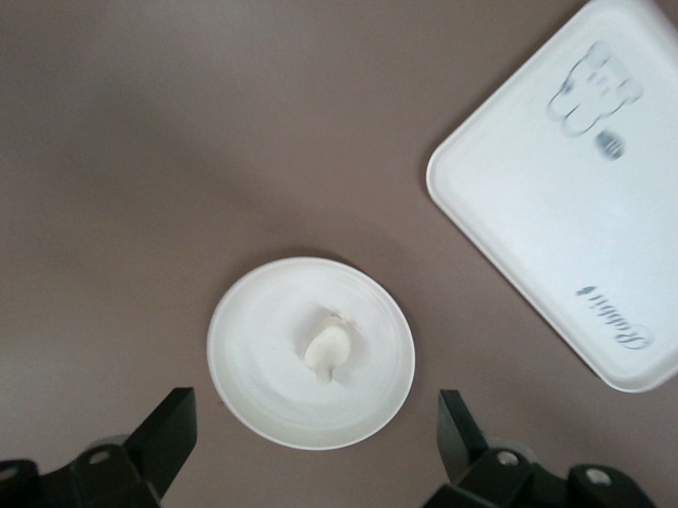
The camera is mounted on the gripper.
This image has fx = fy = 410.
[request] Is the plate seen at [255, 414] to your left, gripper-wise? (Y/N)
[reply] Y.
[request] In the direction the gripper is pointing, how far off is the plate seen at [255, 414] (cm)? Round it. Use a full sentence.
[reply] The approach-axis offset between the TCP and the plate seen at [255, 414] is 25 cm.
[request] Where does the plate seen at [255, 414] lie vertically with respect to the gripper's line of approach, according to the wrist camera (cm)? Round it. Use a full sentence.
[reply] In the gripper frame, the vertical correction needed to align with the plate seen at [255, 414] is 12 cm down.
